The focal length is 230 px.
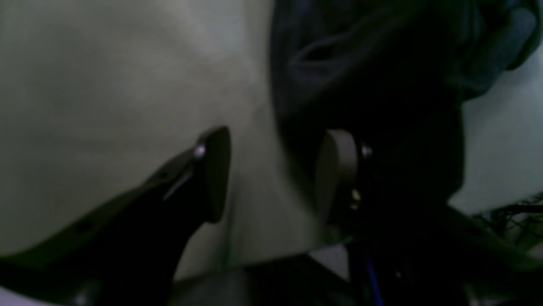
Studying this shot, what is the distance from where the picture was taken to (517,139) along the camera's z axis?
19.1cm

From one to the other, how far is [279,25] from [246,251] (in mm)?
141

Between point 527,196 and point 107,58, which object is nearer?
point 107,58

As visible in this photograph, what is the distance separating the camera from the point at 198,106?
0.135 m

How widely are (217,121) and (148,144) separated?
0.128ft

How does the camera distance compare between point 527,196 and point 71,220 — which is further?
point 527,196

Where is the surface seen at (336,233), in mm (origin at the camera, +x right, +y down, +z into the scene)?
(37, 48, 142)

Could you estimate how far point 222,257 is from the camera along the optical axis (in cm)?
12.7

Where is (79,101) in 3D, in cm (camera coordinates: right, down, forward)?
(-10.5, -2.9, 12.2)

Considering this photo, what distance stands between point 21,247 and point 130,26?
0.418ft

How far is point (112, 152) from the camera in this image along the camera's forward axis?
0.397 feet

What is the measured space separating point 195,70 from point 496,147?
0.236m

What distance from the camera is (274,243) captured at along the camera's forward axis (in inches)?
5.23

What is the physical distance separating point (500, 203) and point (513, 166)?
35 millimetres

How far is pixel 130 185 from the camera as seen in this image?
0.121m

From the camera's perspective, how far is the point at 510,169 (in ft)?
0.607

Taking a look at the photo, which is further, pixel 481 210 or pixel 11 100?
pixel 481 210

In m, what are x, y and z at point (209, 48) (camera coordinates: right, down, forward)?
(-0.041, -0.066, 0.142)

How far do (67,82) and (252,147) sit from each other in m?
0.105

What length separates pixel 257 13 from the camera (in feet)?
0.501

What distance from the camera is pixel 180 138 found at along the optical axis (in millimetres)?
130
